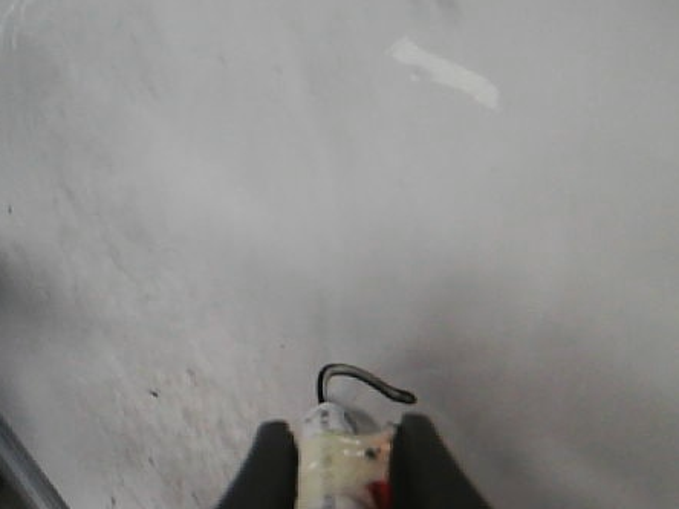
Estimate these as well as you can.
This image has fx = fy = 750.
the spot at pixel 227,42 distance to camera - 23 cm
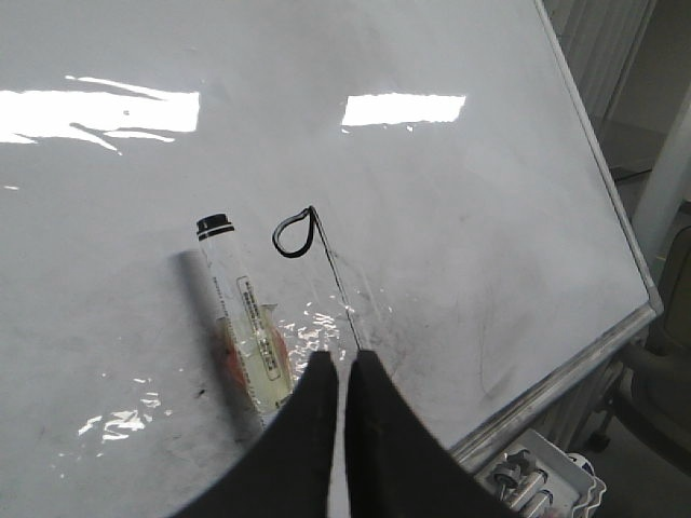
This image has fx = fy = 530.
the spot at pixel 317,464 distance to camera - 7 cm
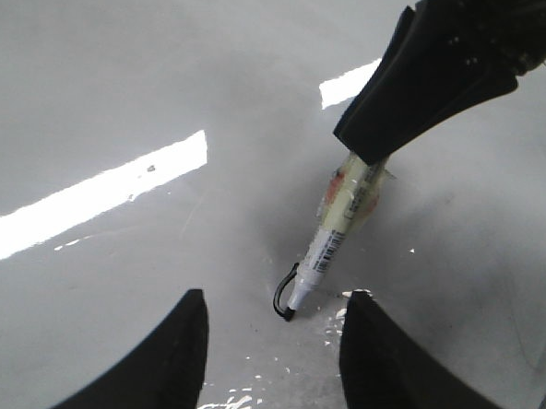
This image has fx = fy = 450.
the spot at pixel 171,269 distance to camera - 24 cm
